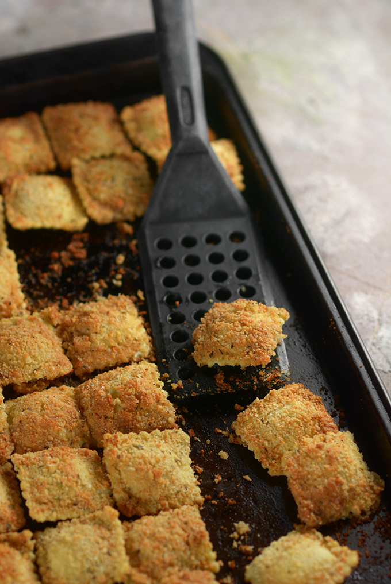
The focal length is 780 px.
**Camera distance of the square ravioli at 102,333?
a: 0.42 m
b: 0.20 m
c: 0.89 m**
a

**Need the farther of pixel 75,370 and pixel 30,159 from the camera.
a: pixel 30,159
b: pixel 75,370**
a

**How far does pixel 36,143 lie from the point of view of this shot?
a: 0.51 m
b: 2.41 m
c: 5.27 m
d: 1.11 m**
a

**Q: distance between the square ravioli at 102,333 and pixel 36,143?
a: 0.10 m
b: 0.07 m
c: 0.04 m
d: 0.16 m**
d

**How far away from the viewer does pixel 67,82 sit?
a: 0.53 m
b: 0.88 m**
a

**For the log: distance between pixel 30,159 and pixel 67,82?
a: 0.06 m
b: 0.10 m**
a

